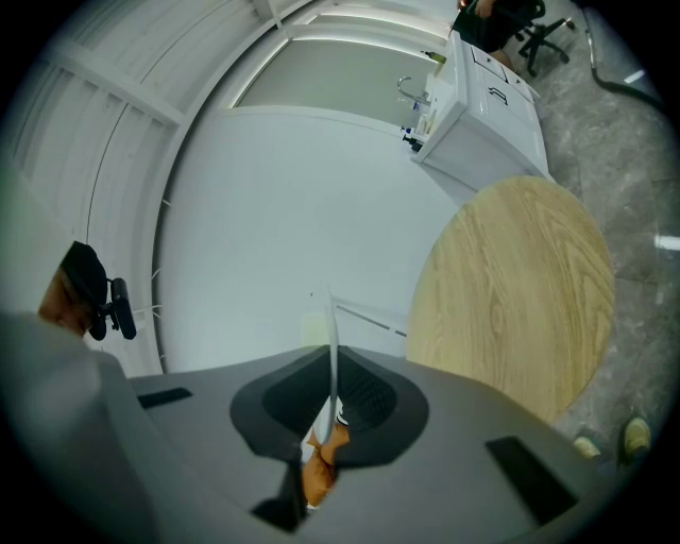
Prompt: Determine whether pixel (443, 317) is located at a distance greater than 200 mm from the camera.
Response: yes

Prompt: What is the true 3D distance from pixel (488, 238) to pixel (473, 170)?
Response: 744 mm

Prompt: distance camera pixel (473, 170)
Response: 665 mm

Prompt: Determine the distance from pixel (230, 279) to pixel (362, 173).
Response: 1121 mm

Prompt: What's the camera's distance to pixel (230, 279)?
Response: 1025 mm

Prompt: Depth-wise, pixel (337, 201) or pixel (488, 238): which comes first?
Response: pixel (488, 238)

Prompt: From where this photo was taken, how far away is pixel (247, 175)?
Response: 909 mm

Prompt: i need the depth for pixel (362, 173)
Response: 853 mm

